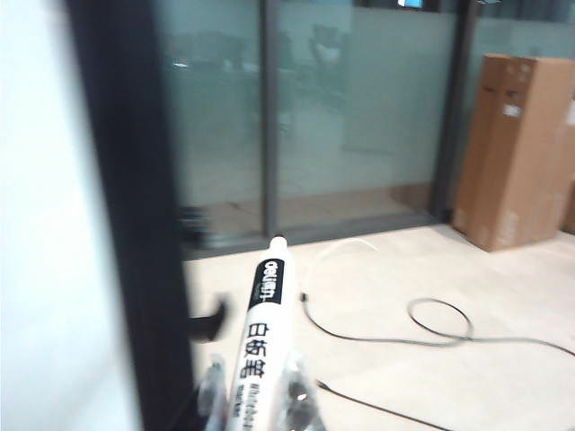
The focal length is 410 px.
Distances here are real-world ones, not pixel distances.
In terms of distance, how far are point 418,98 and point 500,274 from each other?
95.9cm

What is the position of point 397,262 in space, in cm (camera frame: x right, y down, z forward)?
(52.2, 24.1, 203.4)

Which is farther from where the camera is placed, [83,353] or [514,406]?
[514,406]

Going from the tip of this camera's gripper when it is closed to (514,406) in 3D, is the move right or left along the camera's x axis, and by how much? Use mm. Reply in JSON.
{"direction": "right", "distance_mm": 655}

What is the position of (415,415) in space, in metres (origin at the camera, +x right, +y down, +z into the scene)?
(0.347, 0.568, 1.159)

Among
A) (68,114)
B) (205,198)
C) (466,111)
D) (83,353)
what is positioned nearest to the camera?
(68,114)

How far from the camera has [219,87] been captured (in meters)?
1.717

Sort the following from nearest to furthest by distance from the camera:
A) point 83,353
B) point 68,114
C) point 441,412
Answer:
point 68,114 < point 83,353 < point 441,412

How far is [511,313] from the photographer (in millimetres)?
1640

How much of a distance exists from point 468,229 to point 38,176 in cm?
238.9

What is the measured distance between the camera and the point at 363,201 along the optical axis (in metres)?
2.232

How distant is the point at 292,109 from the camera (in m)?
1.869

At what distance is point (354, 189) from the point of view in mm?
2176

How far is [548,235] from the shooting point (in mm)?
2273

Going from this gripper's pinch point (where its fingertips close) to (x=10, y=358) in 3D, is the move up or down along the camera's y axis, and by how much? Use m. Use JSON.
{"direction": "down", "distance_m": 0.027}

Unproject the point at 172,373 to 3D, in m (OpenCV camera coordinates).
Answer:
(-0.059, 0.078, 0.201)

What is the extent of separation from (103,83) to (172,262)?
7.6 centimetres

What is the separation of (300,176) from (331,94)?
414 millimetres

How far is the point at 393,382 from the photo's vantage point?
127.9cm

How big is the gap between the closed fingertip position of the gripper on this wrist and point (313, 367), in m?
1.316

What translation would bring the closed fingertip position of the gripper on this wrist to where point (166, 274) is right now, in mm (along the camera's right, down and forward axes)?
(-47, -11, 85)

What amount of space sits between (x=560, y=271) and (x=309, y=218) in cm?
125.2

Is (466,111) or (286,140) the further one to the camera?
(466,111)

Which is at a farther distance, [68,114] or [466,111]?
[466,111]

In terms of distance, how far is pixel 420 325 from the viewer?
5.105ft

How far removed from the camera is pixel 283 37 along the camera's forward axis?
5.682 feet

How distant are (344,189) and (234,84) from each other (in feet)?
2.593
